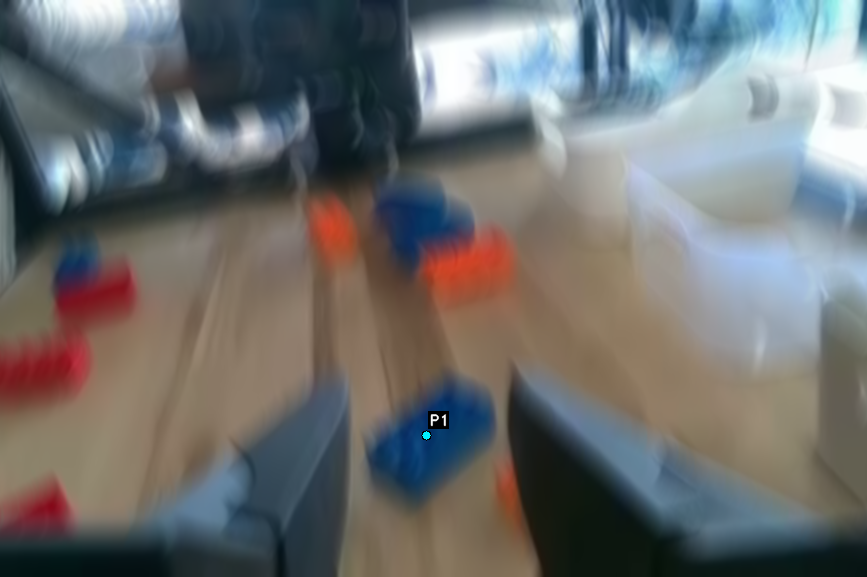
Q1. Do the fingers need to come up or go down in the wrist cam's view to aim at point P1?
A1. down

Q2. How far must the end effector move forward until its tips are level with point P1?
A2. approx. 17 centimeters

